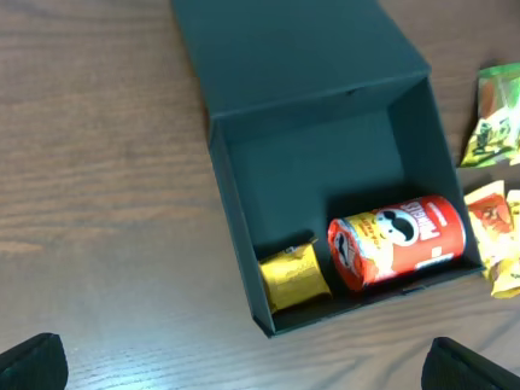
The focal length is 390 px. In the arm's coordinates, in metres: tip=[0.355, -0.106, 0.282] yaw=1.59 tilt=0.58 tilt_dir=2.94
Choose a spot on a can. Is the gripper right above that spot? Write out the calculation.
Can: at (387, 242)
Going straight down, the gripper lands at: (198, 286)
Gap right in the picture ≈ 0.158 m
Gap up in the picture ≈ 0.042 m
Picture right, in the arm's axes = (cos(yaw), sin(yaw)) = (cos(1.59), sin(1.59)) = (-0.019, 1.000)
Picture up, in the arm's axes = (-sin(yaw), cos(yaw)) = (-1.000, -0.019)
Move = gap right × picture right + gap up × picture up = 0.158 × (-0.019, 1.000) + 0.042 × (-1.000, -0.019) = (-0.045, 0.157) m
Target = tip + move = (0.355, -0.106) + (-0.045, 0.157) = (0.310, 0.051) m
Length of the move = √((-0.045)² + 0.157²) = 0.163 m
Lined up (within 0.02 m)? 0.163 ≥ 0.02, so no
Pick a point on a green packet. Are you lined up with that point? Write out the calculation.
Green packet: at (510, 138)
Going straight down, the gripper lands at: (198, 286)
Gap right in the picture ≈ 0.315 m
Gap up in the picture ≈ 0.152 m
Picture right, in the arm's axes = (cos(yaw), sin(yaw)) = (cos(1.59), sin(1.59)) = (-0.019, 1.000)
Picture up, in the arm's axes = (-sin(yaw), cos(yaw)) = (-1.000, -0.019)
Move = gap right × picture right + gap up × picture up = 0.315 × (-0.019, 1.000) + 0.152 × (-1.000, -0.019) = (-0.158, 0.312) m
Target = tip + move = (0.355, -0.106) + (-0.158, 0.312) = (0.197, 0.206) m
Length of the move = √((-0.158)² + 0.312²) = 0.350 m
Lined up (within 0.02 m)? 0.350 ≥ 0.02, so no
